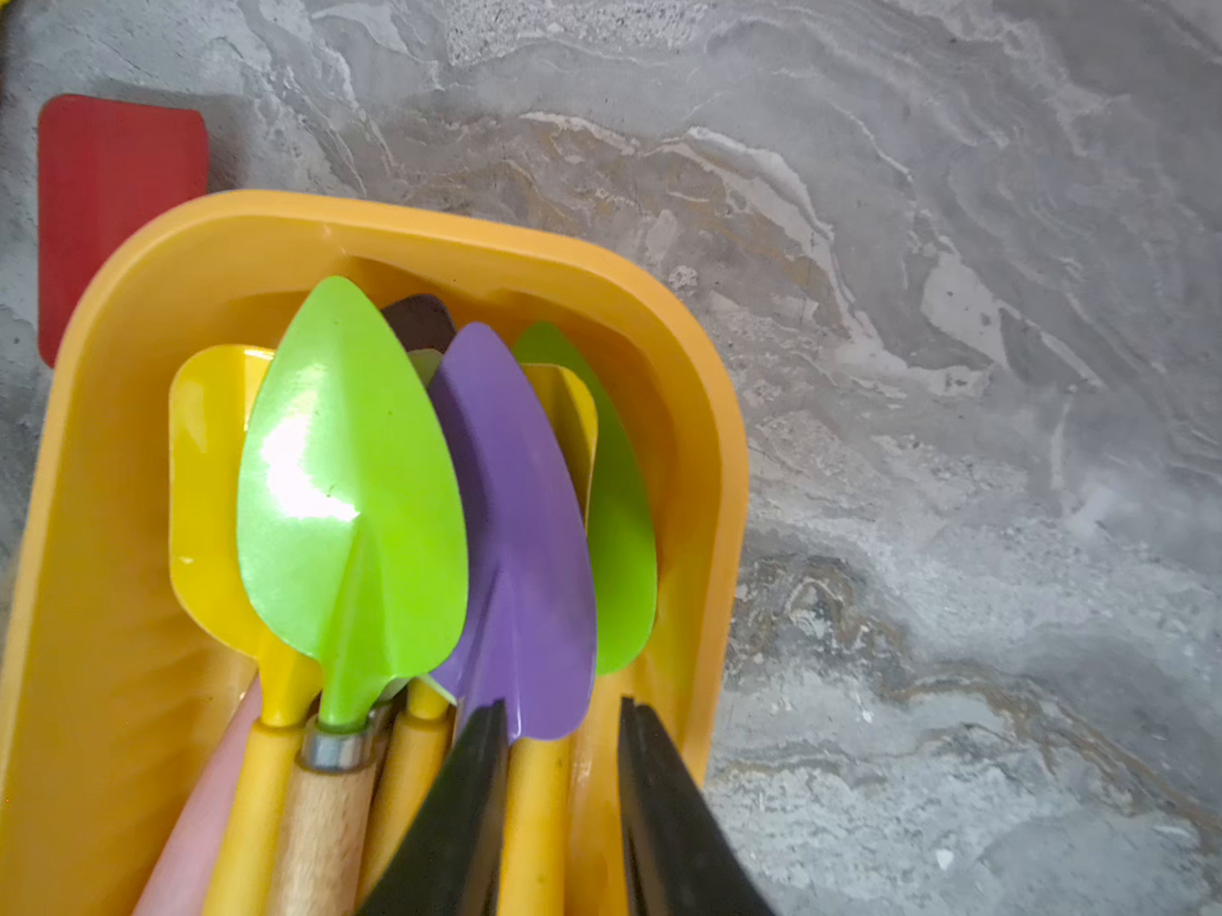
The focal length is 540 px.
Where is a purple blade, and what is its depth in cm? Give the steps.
Position in the image: (523, 536)
Opposite edges: (511, 353), (514, 741)
Apparent size = √((514 - 511)² + (741 - 353)²) = 388 px
Actual size ≈ 9.3 cm
Depth = focal length × actual size / apparent size = 540 × 9.3 / 388 = 12.9 cm
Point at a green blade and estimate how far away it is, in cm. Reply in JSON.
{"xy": [350, 502], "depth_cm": 13.2}
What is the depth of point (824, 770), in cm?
17.5
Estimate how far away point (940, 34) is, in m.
0.175
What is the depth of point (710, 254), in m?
0.181
